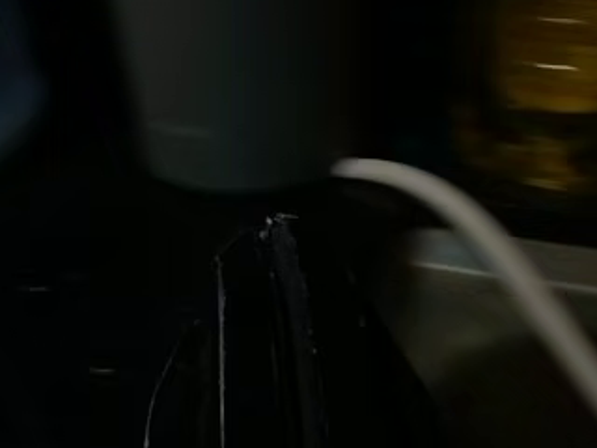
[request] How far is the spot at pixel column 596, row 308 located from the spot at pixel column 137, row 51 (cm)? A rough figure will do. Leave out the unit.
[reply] 22
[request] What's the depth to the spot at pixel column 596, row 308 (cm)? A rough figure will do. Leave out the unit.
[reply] 32
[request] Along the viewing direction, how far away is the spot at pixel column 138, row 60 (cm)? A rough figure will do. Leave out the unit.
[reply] 33
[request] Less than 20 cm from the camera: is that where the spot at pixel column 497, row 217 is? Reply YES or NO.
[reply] NO.
